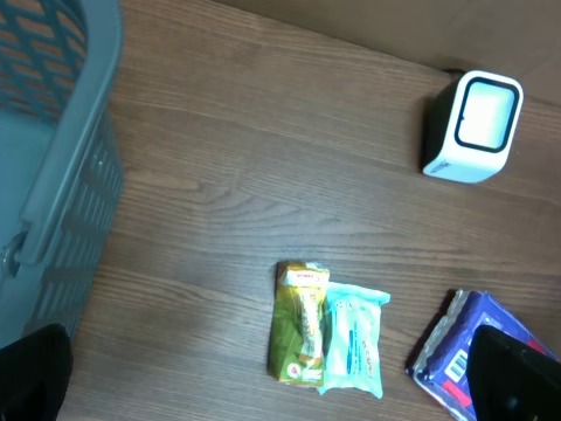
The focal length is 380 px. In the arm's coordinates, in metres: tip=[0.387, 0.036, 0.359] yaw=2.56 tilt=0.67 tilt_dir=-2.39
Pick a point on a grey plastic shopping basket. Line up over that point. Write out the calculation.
Grey plastic shopping basket: pixel (6, 168)
Spot straight below the gripper: (205, 297)
Error right in the picture ≈ -0.229 m
Error up in the picture ≈ 0.140 m
Picture right, in the arm's axes = (cos(yaw), sin(yaw)) = (cos(2.56), sin(2.56)) = (-0.836, 0.549)
Picture up, in the arm's axes = (-sin(yaw), cos(yaw)) = (-0.549, -0.836)
Move = error right × picture right + error up × picture up = -0.229 × (-0.836, 0.549) + 0.140 × (-0.549, -0.836) = (0.115, -0.243) m
Goal = tip + move = (0.387, 0.036) + (0.115, -0.243) = (0.502, -0.207) m
Length of the move = √(0.115² + (-0.243)²) = 0.269 m
Already lined up (within 0.02 m)? 0.269 ≥ 0.02, so no
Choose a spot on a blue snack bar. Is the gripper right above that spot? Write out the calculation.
Blue snack bar: pixel (437, 372)
Spot straight below the gripper: (205, 297)
Error right in the picture ≈ 0.259 m
Error up in the picture ≈ -0.081 m
Picture right, in the arm's axes = (cos(yaw), sin(yaw)) = (cos(2.56), sin(2.56)) = (-0.836, 0.549)
Picture up, in the arm's axes = (-sin(yaw), cos(yaw)) = (-0.549, -0.836)
Move = error right × picture right + error up × picture up = 0.259 × (-0.836, 0.549) + (-0.081) × (-0.549, -0.836) = (-0.172, 0.210) m
Goal = tip + move = (0.387, 0.036) + (-0.172, 0.210) = (0.215, 0.246) m
Length of the move = √((-0.172)² + 0.210²) = 0.271 m
Lined up (within 0.02 m)? 0.271 ≥ 0.02, so no
